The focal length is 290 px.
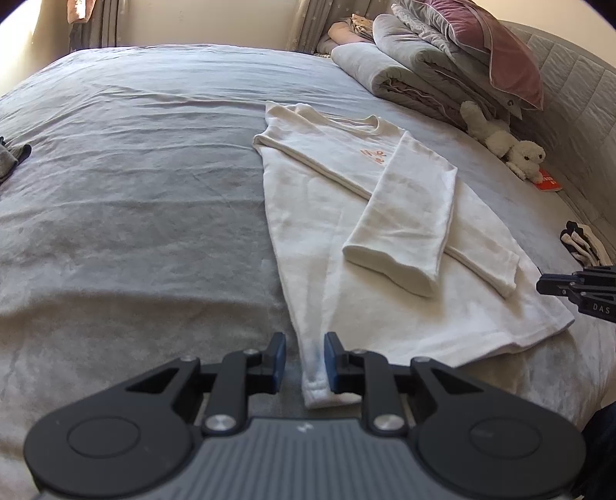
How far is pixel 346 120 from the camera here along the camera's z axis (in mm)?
489

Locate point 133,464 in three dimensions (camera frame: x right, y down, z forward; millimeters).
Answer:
(-34, 38, 39)

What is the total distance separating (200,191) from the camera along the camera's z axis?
0.255 metres

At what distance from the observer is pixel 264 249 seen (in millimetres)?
225

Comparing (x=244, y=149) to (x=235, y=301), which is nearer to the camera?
(x=235, y=301)

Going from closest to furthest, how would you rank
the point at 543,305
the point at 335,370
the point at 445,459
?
the point at 445,459, the point at 335,370, the point at 543,305

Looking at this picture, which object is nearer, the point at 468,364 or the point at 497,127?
the point at 468,364

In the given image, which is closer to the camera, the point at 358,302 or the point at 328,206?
the point at 358,302

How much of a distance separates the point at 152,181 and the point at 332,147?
0.237 metres

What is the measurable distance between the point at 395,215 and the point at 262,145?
0.185 meters

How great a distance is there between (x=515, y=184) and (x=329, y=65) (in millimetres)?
952

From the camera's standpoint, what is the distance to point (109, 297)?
158mm

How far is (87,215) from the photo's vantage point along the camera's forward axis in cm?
19.8

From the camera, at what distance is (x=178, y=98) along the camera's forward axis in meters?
0.418

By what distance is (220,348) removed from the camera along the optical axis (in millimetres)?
161

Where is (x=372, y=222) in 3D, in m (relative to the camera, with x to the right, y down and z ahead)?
(0.065, -0.046, 0.267)

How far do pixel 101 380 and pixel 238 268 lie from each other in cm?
12.2

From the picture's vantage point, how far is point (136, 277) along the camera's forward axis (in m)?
0.175

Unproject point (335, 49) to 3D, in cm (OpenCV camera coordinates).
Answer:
(14.5, -102.5, 103.9)

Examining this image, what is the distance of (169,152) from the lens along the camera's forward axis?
0.959ft

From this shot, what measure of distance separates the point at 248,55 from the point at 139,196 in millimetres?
1020

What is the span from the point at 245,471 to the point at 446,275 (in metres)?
0.255

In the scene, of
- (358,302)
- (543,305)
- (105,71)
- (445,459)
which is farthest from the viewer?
(105,71)
